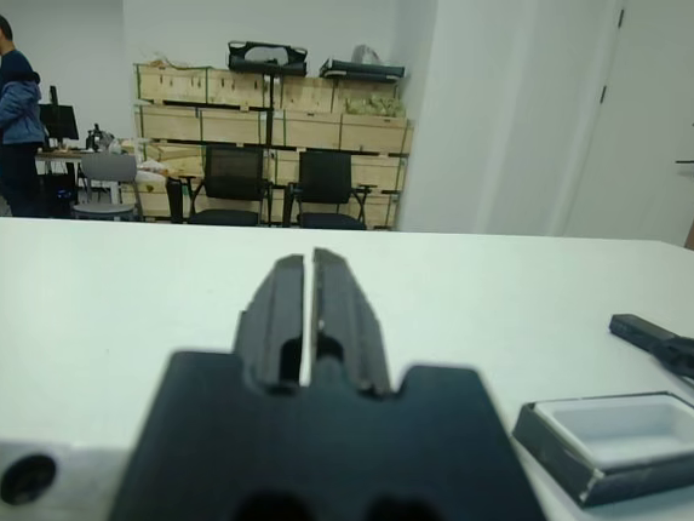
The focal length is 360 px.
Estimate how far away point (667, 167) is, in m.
2.262
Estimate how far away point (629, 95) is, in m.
2.455
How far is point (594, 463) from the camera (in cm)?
18.1
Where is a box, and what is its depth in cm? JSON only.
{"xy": [621, 447], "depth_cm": 19.8}
